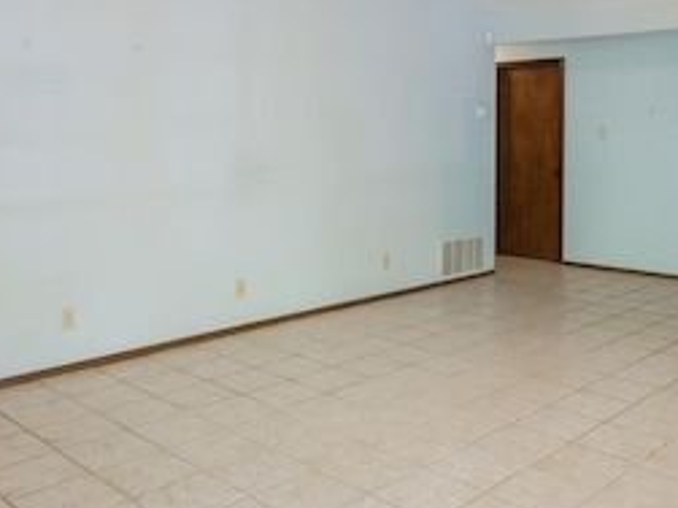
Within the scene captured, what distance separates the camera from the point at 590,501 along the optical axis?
9.43 feet

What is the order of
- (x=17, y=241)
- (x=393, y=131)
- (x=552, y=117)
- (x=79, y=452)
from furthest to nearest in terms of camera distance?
(x=552, y=117) > (x=393, y=131) > (x=17, y=241) > (x=79, y=452)

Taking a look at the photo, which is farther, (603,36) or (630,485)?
(603,36)

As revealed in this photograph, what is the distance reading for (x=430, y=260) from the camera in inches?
253

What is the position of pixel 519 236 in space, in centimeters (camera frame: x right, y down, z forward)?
(187, -20, 794)

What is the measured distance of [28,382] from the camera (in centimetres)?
429

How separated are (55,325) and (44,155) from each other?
90cm

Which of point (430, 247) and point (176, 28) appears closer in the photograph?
point (176, 28)

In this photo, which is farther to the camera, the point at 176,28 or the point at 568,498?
the point at 176,28

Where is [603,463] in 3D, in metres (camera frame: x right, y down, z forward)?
(1.06, 0.81, 3.17)

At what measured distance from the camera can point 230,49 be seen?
482 cm

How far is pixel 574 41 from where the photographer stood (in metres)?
7.02

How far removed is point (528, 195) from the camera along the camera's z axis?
7807 mm

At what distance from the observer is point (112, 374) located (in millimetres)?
4417

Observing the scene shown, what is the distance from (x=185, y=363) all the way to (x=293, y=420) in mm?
1079

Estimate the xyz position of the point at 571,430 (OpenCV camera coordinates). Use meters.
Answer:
(1.03, 0.76, 3.50)

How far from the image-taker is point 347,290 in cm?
581

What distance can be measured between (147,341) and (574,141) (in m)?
4.44

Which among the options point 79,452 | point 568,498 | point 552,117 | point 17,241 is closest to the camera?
point 568,498

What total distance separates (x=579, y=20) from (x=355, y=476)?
434 cm

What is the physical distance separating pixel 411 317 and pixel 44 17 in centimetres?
301

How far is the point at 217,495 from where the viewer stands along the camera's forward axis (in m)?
3.04

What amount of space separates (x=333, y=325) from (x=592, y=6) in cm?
319
